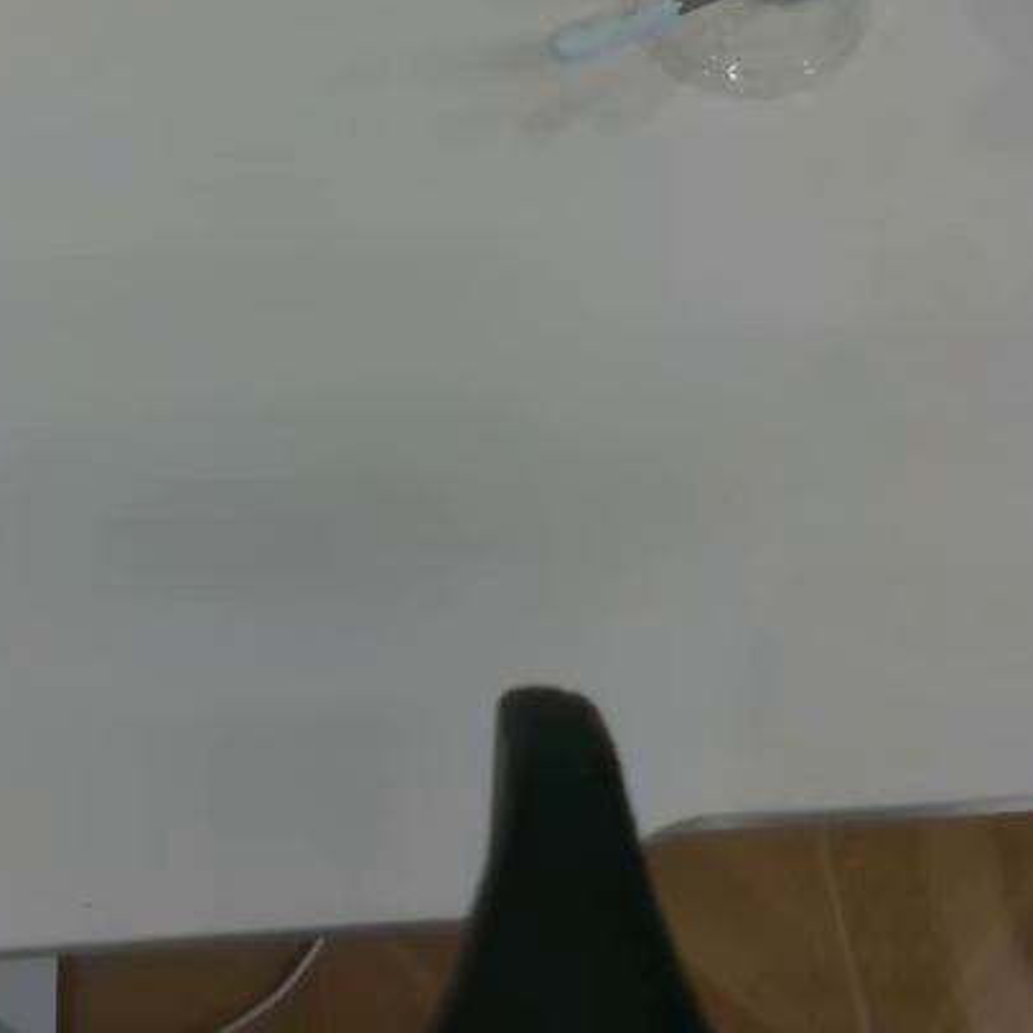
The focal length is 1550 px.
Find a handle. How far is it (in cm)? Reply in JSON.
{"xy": [586, 39], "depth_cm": 58.1}
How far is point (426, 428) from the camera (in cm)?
51.4
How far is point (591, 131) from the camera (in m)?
0.566
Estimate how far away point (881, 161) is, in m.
0.561
